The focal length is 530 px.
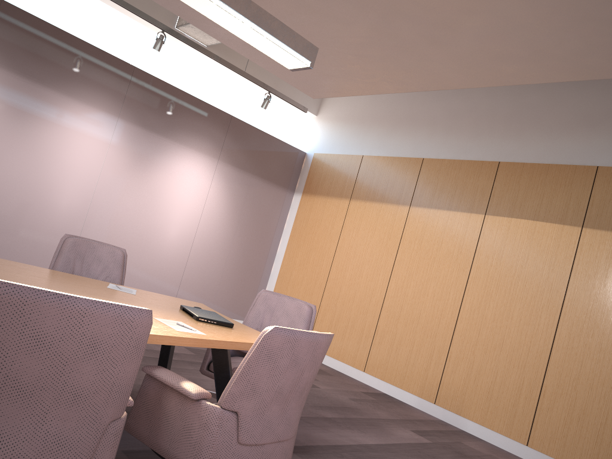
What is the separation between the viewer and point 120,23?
6.84m

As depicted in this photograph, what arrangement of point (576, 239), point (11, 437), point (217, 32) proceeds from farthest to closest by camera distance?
point (576, 239) → point (217, 32) → point (11, 437)

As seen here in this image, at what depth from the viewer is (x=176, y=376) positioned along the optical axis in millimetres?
2134

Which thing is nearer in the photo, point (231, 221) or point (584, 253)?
point (584, 253)

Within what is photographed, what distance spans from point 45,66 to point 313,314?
444 centimetres

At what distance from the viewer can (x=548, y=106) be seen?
19.6 ft

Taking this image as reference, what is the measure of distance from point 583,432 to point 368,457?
2.37 m

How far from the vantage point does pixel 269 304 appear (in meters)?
3.99

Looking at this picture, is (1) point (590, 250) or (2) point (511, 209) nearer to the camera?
(1) point (590, 250)

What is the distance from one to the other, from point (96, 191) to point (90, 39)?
1.91m

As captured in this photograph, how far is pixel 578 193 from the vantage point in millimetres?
5498

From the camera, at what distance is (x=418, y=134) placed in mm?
7207

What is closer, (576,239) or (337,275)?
(576,239)

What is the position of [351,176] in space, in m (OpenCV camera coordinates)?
(0.67, -0.80, 7.91)

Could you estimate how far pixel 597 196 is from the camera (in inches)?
211

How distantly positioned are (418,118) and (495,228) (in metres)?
2.04

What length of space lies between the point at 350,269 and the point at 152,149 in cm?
314

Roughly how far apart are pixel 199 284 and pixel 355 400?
3.16 m

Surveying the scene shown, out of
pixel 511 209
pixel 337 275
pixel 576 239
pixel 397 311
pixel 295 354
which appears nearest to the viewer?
pixel 295 354

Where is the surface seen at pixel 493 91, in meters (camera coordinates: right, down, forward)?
(2.32, -1.71, 6.55)

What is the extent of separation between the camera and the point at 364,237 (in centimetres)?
740

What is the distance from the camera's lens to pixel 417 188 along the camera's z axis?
6979 mm

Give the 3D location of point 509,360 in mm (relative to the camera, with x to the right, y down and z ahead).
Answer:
(2134, 1369, 5558)
